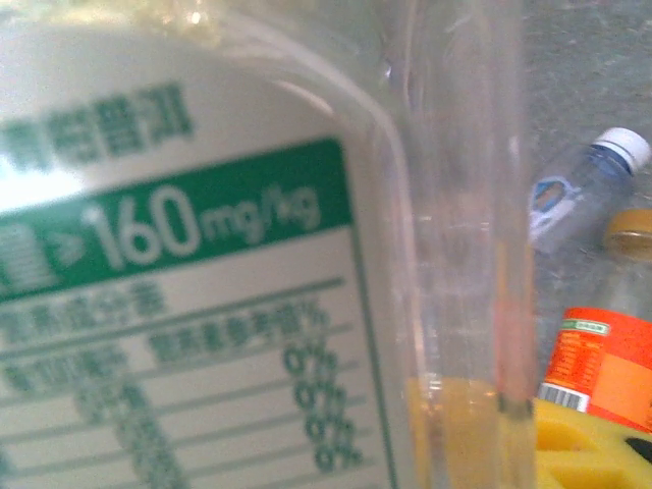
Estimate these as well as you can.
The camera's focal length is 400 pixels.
Let me know the depth of the point at (595, 278). [centimeters] Round it. Digits only. 27
Does the camera see the point at (580, 87) from a shorter distance than the point at (546, 330)? no
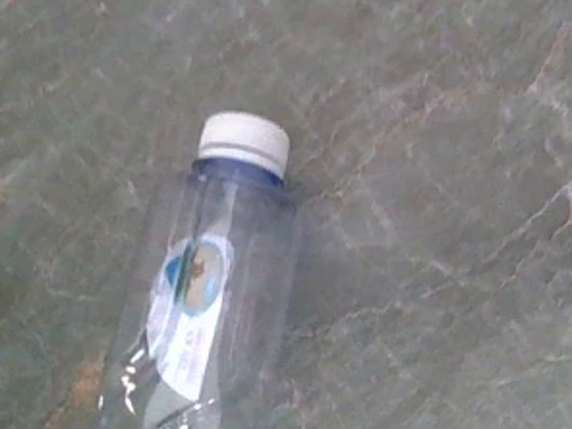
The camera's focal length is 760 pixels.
Let me know the depth of the point at (333, 64). [centimeters] Round it. Digits only. 32
Does the camera see the point at (163, 410) from a shorter distance than the point at (122, 201)? yes
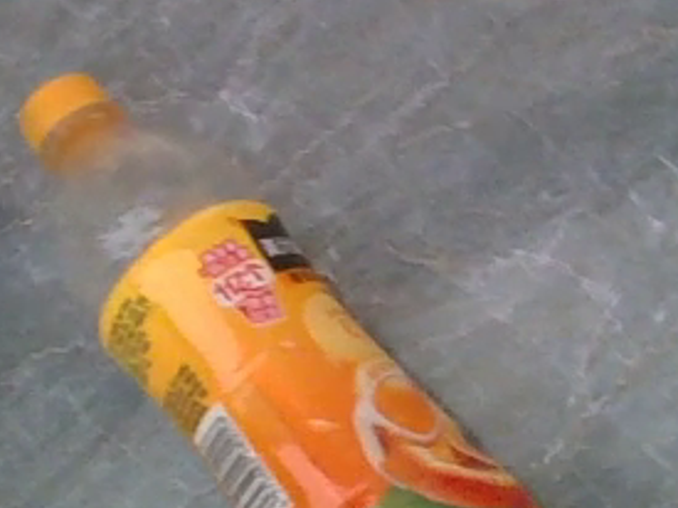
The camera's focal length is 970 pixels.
Let me know the depth of the point at (126, 356). [centimeters] Round it. Digits only. 27
Does the camera see the point at (516, 38) from a shorter distance than the point at (198, 430)? no
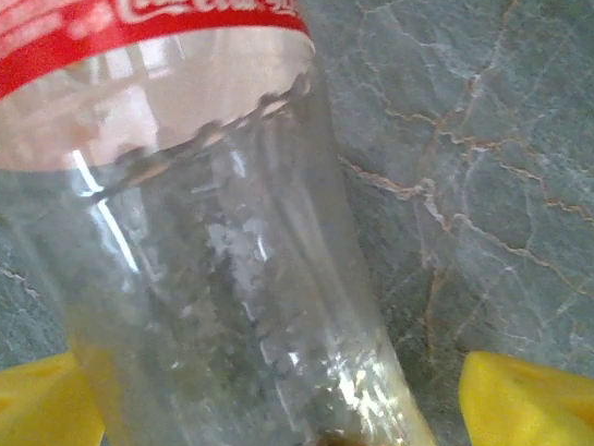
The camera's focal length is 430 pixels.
Let me know the depth of the point at (423, 88). [centimeters] Round it. Digits only. 11
Does the camera see the point at (10, 356) from a shorter distance than the point at (485, 444)? no
